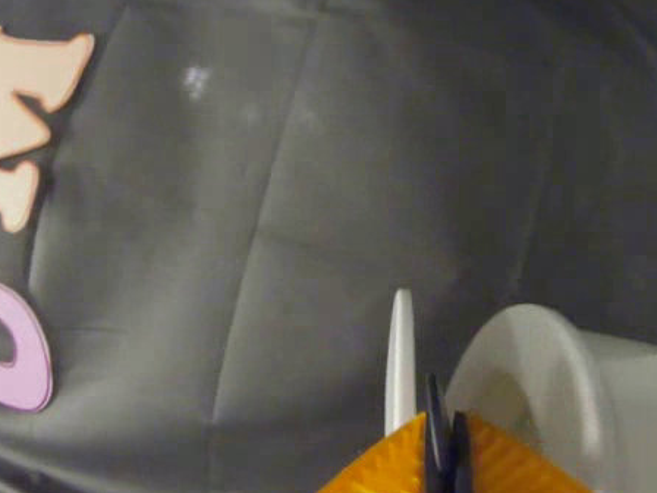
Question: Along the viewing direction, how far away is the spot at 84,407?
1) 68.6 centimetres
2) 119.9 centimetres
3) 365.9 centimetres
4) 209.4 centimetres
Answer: 1)

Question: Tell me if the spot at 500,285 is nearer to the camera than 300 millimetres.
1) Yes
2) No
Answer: 2)

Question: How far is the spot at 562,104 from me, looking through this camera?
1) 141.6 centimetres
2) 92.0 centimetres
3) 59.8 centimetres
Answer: 3)

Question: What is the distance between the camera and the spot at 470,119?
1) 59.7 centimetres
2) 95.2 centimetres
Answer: 1)

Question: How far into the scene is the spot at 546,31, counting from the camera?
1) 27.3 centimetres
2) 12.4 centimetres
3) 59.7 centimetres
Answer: 3)

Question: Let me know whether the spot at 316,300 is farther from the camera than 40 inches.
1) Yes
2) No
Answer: 2)

